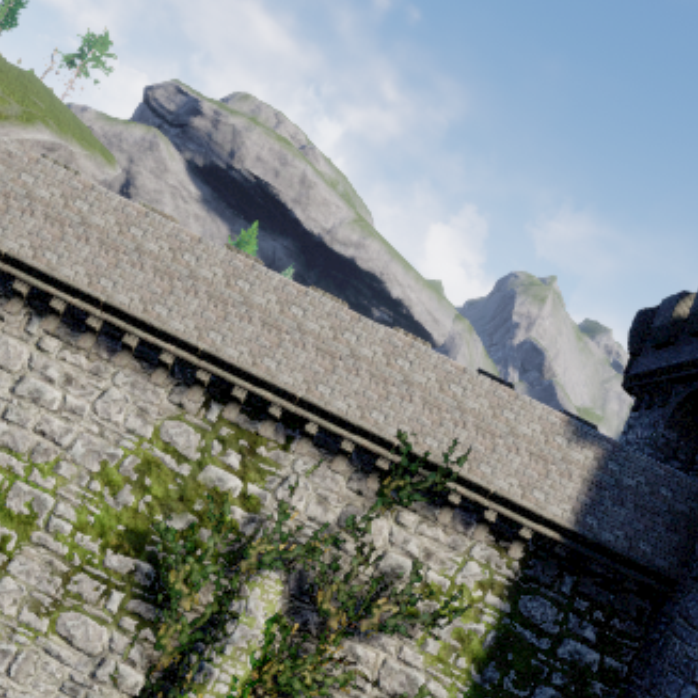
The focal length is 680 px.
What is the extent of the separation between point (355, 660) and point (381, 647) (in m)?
0.69

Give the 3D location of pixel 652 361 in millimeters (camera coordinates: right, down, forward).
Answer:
(10742, 457, 23431)

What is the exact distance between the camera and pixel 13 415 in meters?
17.4

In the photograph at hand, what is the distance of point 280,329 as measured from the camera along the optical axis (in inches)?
684

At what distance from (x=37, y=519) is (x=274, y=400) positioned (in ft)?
20.7

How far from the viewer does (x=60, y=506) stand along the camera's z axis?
17.1m

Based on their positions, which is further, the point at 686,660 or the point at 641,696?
the point at 641,696

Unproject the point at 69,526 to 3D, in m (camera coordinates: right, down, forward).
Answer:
(-6.69, 4.28, 17.02)

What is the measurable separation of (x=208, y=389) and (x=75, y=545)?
15.8 ft

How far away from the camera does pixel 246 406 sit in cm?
1757

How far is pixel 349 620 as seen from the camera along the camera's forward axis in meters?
16.6

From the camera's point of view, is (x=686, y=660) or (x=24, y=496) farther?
(x=24, y=496)

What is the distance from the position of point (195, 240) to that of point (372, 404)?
20.1ft

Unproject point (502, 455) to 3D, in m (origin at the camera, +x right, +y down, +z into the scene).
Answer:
(3.93, 2.70, 17.08)

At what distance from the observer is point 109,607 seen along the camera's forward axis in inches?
660

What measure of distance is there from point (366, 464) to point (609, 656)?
783 cm

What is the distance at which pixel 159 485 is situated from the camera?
17219 millimetres

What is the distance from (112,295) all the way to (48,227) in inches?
93.5

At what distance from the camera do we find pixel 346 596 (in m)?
16.6

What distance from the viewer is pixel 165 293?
685 inches
